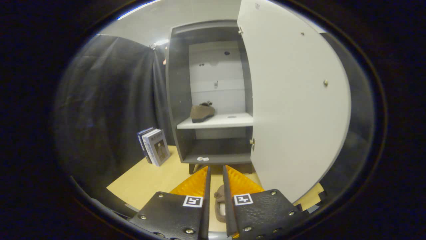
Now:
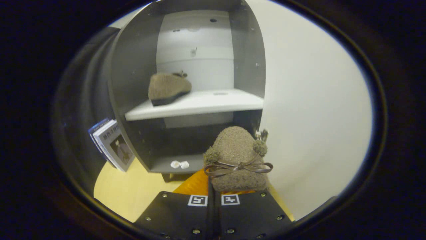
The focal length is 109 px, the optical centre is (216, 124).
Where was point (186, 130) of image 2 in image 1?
[211, 139]
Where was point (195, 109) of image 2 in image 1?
[214, 125]
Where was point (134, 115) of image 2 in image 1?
[182, 126]
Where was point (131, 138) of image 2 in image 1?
[178, 139]
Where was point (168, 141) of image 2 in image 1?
[197, 145]
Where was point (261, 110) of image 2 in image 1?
[252, 127]
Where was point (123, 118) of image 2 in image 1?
[176, 127]
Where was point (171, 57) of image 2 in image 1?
[201, 88]
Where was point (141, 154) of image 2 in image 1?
[181, 150]
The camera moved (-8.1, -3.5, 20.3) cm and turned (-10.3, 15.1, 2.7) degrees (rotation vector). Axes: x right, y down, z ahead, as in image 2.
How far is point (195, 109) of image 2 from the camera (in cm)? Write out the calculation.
In image 1: (214, 125)
Lens distortion: small
Corrected for the turn = (214, 125) rotated by (10.3, -15.1, -2.7) degrees = (184, 106)
Disparity in x = 184 - 195 = -11 px
Pixels from centre = 184 - 216 = -32 px
Depth = (focal length × move right - pixels from centre × move ahead) / disparity = (109 × (-8.1) - (-32) × 20.3) / (-11) = (-882.9 - (-649.6)) / (-11) = -233.3 / (-11) = 21.2 cm
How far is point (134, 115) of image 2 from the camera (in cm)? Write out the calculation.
In image 1: (182, 126)
Lens distortion: too large to triangulate
Estimated depth ≈ 18.6 cm
